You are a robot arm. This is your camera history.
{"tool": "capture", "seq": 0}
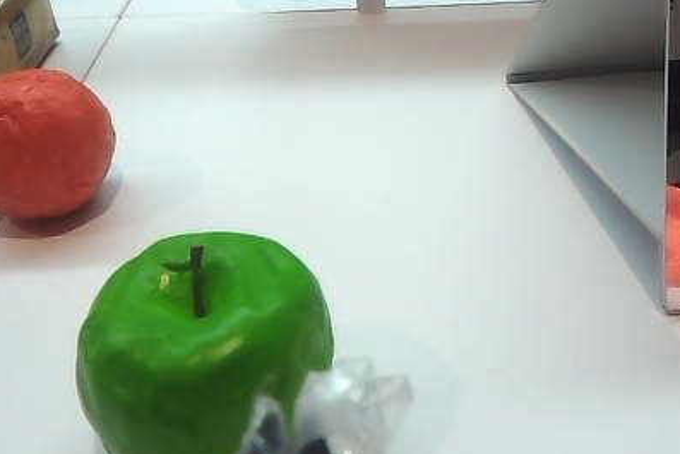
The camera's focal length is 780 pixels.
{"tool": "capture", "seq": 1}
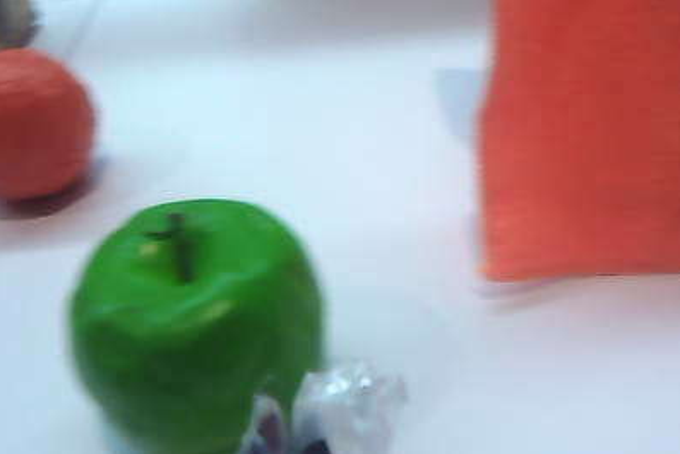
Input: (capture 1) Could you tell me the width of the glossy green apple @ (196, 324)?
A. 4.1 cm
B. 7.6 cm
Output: B
